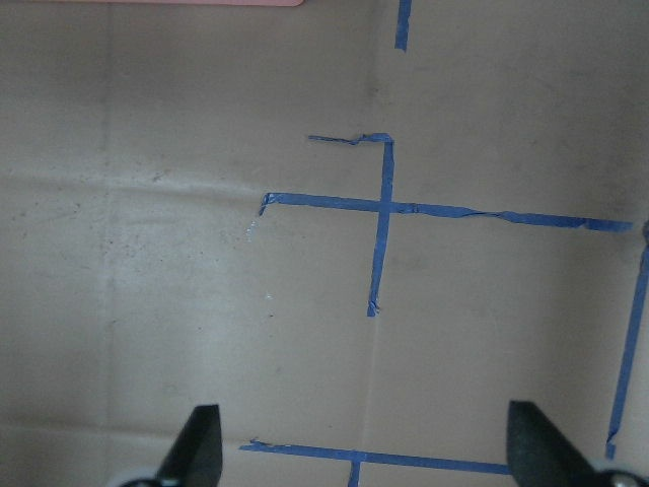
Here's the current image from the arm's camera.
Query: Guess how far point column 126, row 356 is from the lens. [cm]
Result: 44.7
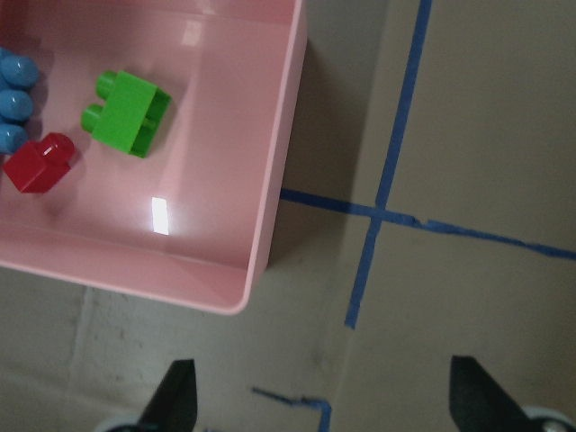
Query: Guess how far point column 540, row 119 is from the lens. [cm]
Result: 33.9
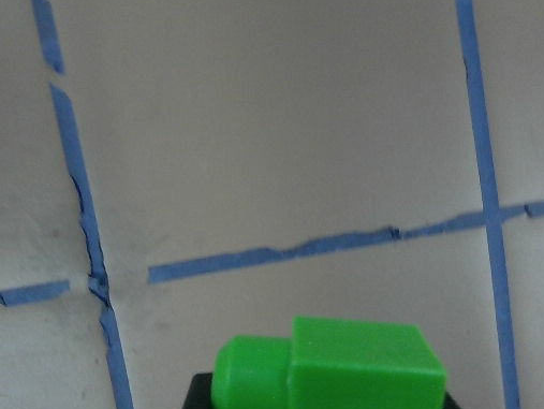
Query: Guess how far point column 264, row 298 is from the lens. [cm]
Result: 29.9
